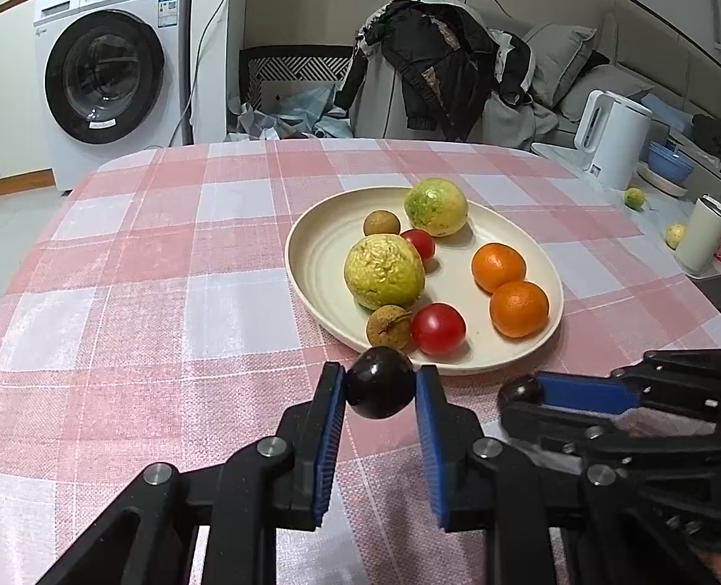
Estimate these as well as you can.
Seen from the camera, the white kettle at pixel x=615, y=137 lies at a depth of 77.0 centimeters.
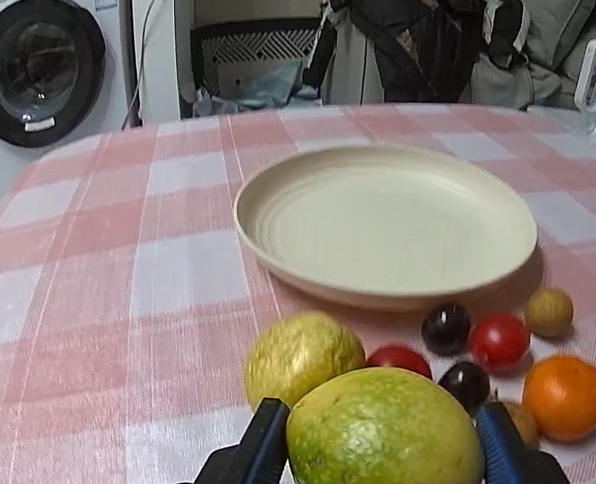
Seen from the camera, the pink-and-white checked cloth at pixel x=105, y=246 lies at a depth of 30.4 centimeters.
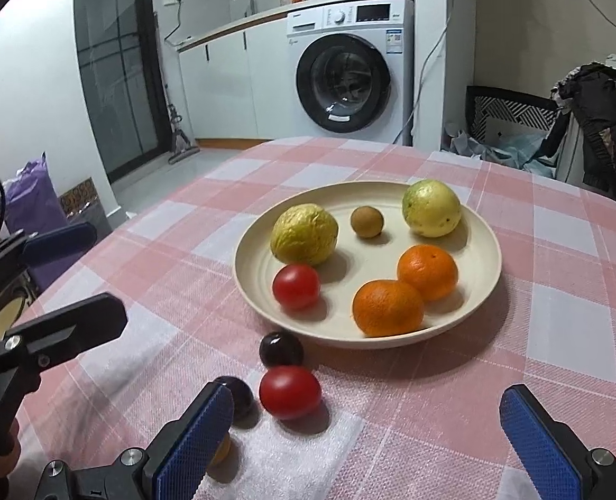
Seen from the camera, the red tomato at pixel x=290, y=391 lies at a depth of 13.6 centimeters.
